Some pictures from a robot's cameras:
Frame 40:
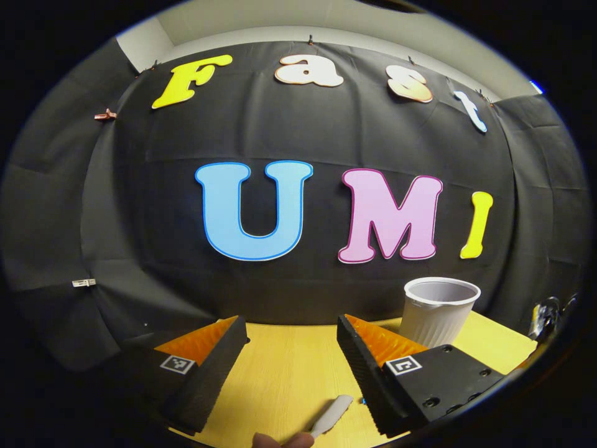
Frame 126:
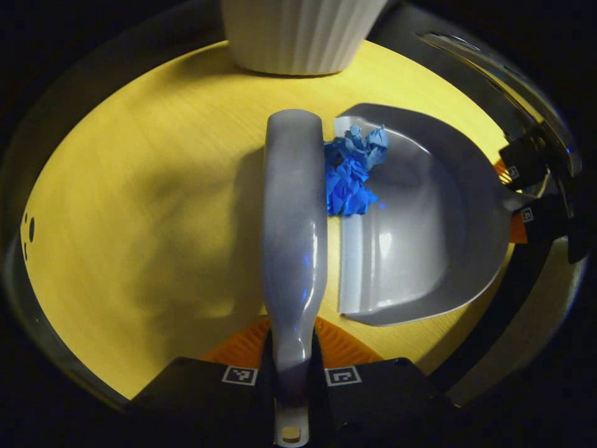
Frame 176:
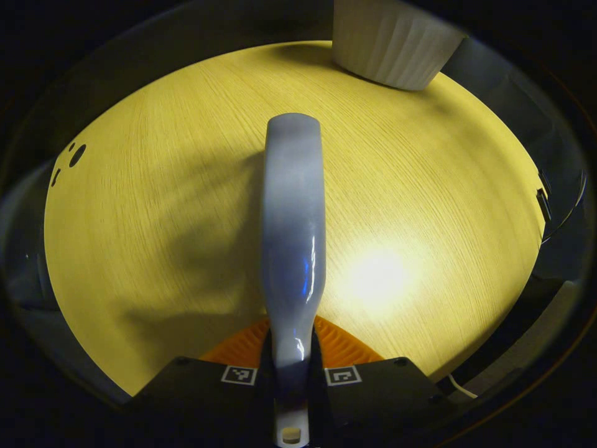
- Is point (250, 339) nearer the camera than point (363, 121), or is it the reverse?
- point (250, 339)
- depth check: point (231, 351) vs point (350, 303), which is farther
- point (350, 303)
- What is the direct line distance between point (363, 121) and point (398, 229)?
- about 13.0 cm
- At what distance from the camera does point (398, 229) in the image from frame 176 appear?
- about 15.4 cm
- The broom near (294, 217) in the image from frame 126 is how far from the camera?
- about 9.1 cm
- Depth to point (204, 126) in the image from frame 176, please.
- about 16.2 cm
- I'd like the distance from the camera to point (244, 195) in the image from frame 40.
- about 51.0 cm
